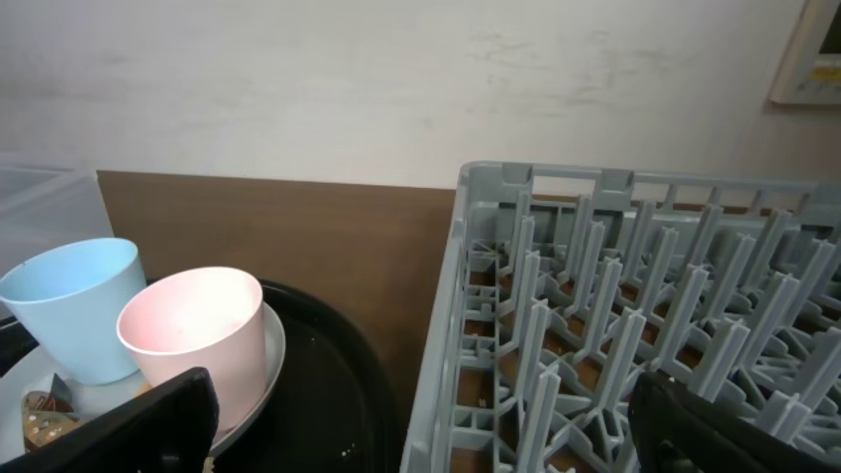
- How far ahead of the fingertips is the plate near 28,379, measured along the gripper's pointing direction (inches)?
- About 6.0 in.
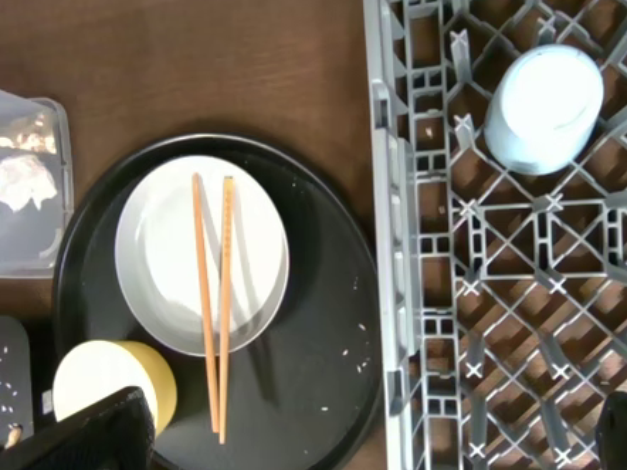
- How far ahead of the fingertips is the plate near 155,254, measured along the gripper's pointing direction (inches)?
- About 13.5 in.
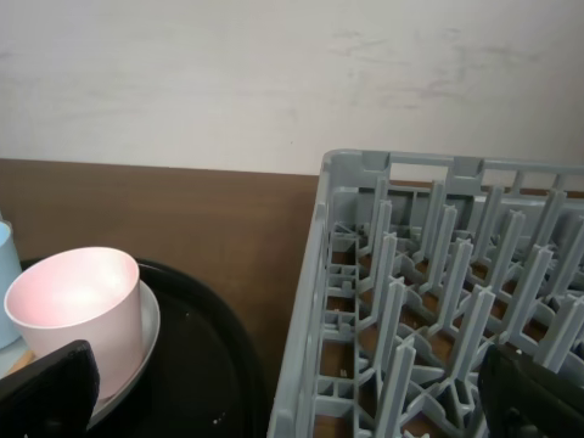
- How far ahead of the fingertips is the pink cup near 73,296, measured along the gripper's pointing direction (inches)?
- About 6.1 in.
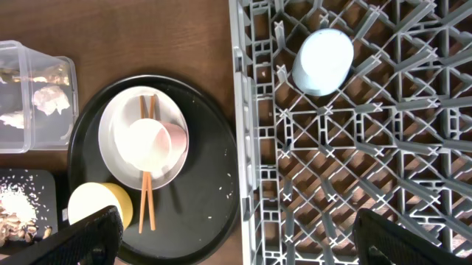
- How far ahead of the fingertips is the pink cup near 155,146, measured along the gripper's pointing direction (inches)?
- About 9.3 in.
